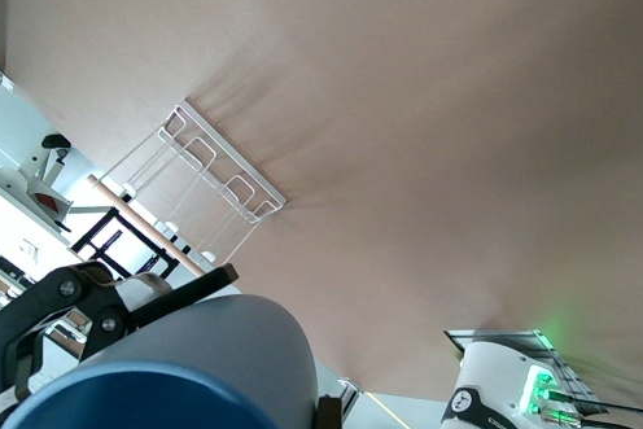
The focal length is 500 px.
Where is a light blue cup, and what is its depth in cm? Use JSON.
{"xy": [211, 384], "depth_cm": 11.9}
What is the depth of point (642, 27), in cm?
38.4
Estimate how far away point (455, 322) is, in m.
0.887
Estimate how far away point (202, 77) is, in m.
0.719
